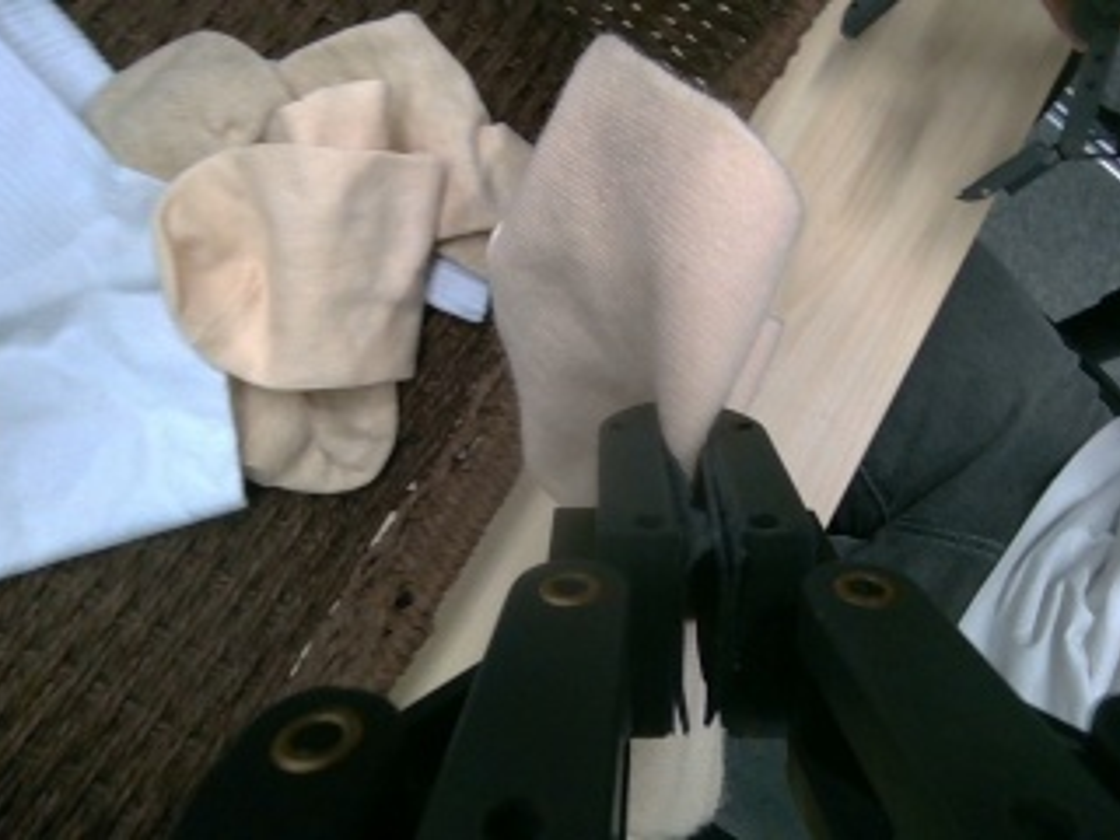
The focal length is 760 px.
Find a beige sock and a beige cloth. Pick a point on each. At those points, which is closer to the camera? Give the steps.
Beige sock: pixel (183, 110), depth: about 25.2 cm
Beige cloth: pixel (691, 243), depth: about 8.9 cm
Comparison: 8.9 < 25.2
Answer: beige cloth
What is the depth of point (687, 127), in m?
0.086
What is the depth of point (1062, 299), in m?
1.173
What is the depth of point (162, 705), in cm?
26.2
